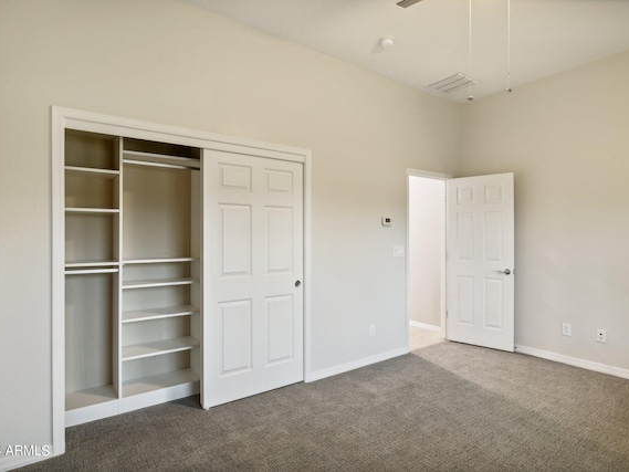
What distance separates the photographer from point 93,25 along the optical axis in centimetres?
250

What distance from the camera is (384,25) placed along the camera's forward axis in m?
3.11

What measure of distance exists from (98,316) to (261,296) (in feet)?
4.24

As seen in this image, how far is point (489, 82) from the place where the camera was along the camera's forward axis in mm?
4216

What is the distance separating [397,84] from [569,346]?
3.40 m

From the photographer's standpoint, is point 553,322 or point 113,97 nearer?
point 113,97

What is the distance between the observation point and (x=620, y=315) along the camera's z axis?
3.56 m

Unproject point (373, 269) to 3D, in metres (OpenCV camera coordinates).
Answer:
(0.63, 0.36, 4.03)

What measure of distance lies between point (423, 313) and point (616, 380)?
2.41m

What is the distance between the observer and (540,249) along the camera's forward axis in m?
4.16

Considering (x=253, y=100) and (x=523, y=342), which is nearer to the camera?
(x=253, y=100)

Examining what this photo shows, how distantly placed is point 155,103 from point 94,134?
0.51 m

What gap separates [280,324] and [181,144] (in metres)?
1.70

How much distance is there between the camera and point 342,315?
12.3 ft

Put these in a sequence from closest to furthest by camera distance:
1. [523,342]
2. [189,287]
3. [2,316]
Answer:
[2,316], [189,287], [523,342]

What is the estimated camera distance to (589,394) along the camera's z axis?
3.16 m

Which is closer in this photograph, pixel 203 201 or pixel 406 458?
pixel 406 458

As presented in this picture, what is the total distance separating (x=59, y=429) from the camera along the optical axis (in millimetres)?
2371

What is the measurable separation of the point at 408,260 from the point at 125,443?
318 centimetres

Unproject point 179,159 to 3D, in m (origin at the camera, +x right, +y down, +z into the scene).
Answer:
(-1.12, -0.64, 3.17)

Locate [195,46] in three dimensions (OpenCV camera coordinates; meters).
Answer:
(-0.91, -1.44, 2.89)

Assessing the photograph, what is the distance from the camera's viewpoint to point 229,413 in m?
2.88

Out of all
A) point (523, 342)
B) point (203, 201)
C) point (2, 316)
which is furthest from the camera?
point (523, 342)
